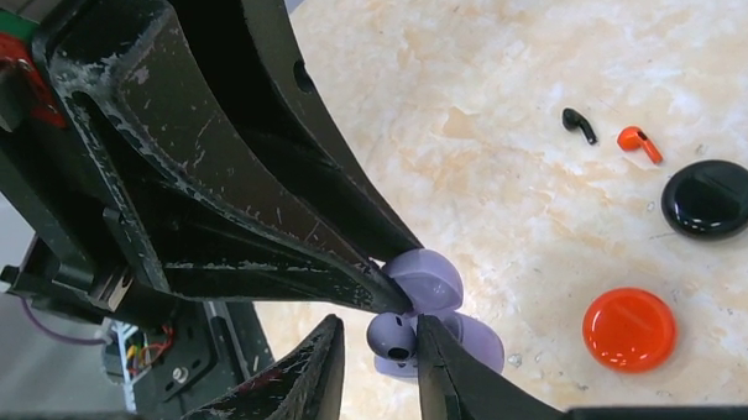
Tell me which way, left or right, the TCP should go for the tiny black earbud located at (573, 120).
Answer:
Right.
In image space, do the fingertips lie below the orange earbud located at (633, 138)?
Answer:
Yes.
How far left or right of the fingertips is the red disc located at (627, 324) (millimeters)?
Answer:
Right: 133 mm.
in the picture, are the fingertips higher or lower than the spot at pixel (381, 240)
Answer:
Lower.
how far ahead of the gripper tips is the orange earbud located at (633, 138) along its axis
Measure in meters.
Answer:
Approximately 0.183 m.
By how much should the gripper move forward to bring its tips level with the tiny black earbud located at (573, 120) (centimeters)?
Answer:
Approximately 21.6 cm.
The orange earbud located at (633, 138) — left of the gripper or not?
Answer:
No.
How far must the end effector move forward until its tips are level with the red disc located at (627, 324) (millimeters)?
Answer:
Approximately 65 mm.
